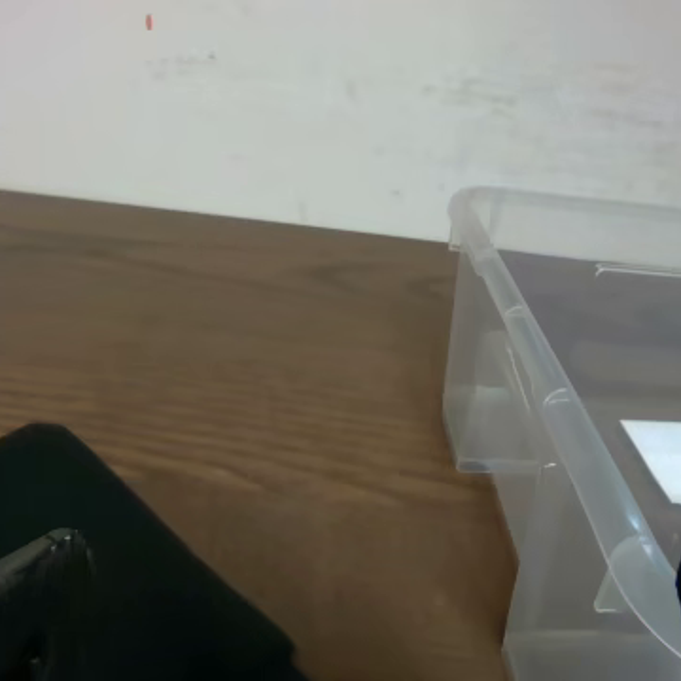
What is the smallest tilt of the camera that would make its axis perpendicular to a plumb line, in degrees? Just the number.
33
